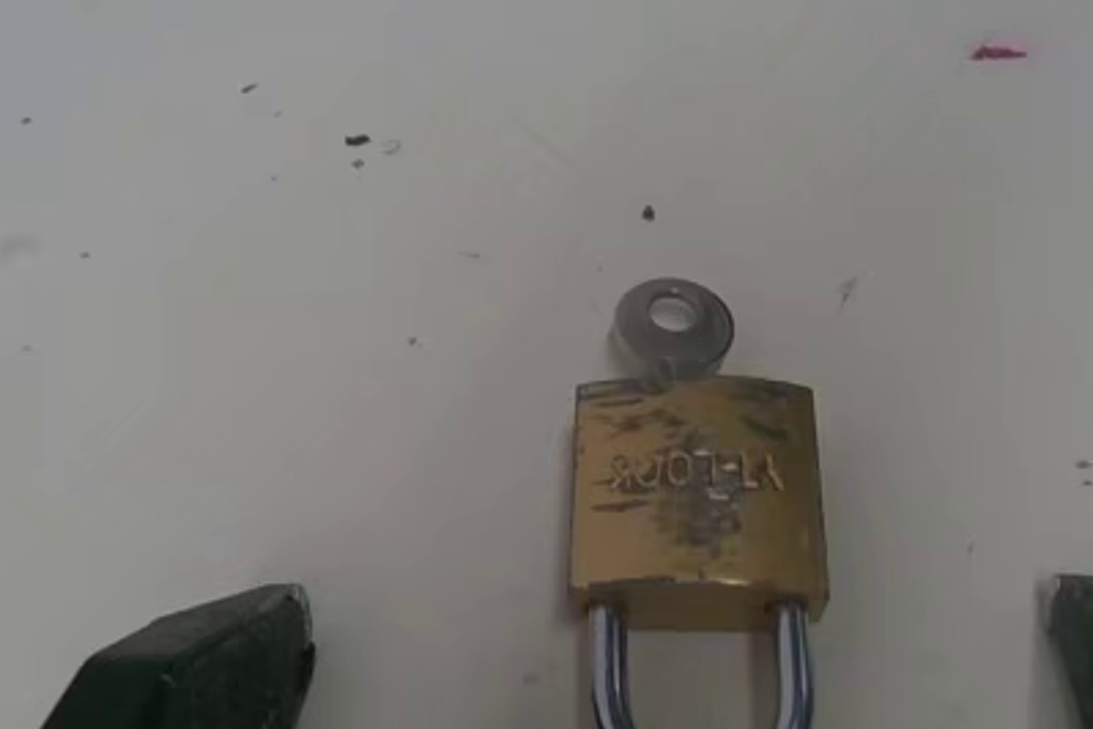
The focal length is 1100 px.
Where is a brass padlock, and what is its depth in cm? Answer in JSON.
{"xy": [694, 486], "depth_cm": 10.0}
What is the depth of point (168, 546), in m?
0.112
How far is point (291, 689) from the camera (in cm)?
9.8
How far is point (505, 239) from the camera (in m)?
0.132
